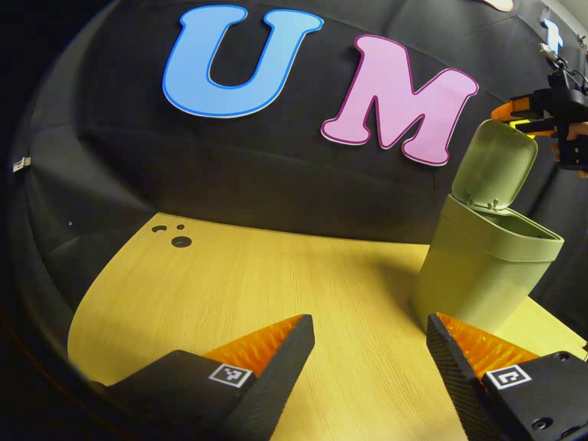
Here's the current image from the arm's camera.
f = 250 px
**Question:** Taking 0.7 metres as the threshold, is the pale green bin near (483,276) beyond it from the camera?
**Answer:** Nope

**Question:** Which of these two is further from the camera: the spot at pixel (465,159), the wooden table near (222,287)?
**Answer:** wooden table near (222,287)

